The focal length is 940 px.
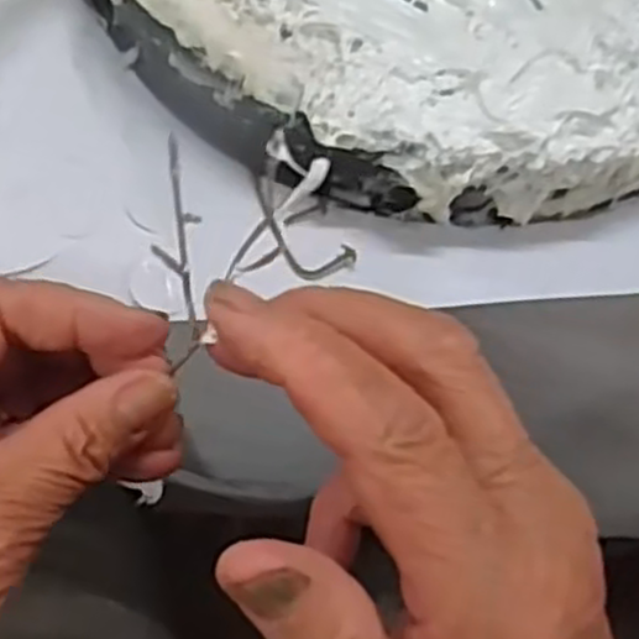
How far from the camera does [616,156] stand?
0.314m

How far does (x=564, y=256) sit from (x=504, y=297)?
0.089 ft

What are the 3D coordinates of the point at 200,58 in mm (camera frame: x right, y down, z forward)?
(-40, -88, 312)

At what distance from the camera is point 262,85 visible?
30.8cm

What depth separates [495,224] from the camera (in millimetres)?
341

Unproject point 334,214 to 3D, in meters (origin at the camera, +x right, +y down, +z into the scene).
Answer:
(0.004, -0.037, 0.337)

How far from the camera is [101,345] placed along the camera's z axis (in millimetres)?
236

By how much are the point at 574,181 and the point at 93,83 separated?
0.561 feet

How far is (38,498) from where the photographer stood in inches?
8.63

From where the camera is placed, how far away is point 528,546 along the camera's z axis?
18.9cm

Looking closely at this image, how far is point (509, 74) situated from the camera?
1.026ft

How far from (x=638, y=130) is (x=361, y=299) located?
0.145 m

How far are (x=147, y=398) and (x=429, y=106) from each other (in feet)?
0.454

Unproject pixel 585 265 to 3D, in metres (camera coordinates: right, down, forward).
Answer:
(0.090, -0.019, 0.340)

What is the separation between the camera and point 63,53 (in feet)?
1.110

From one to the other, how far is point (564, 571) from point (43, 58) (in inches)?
10.00

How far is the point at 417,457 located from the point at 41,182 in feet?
0.647

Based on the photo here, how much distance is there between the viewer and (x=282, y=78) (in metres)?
0.309
